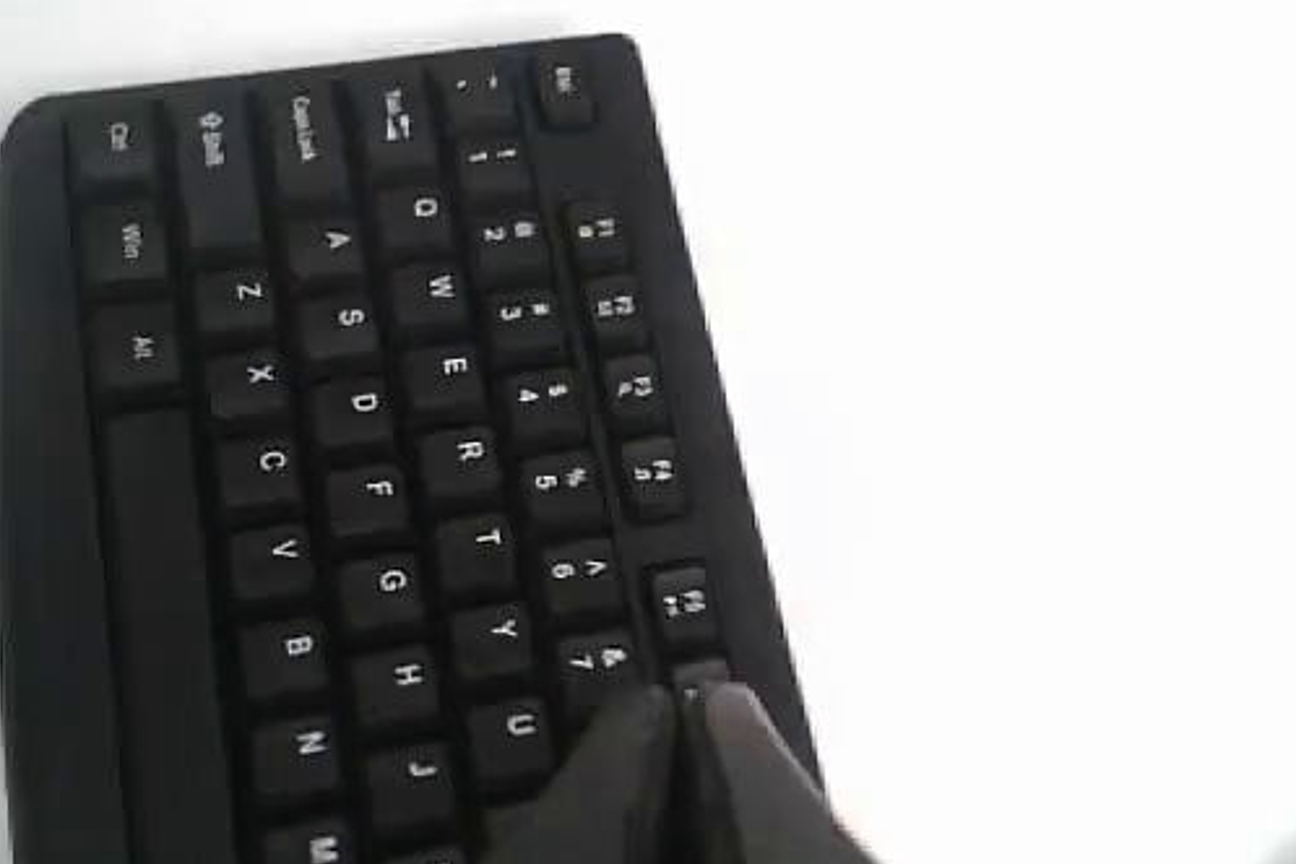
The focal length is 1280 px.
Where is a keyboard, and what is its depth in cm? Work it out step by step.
Location: (329, 490)
Endpoints: (1, 635), (761, 549)
Apparent span = sqrt((761 - 1)**2 + (635 - 549)**2) = 765 px
Actual span ~ 14.3 cm
Depth = focal length * actual span / apparent span = 1280 * 14.3 / 765 = 23.9 cm
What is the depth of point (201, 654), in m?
0.234
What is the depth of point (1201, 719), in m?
0.276
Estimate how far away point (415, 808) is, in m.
0.229
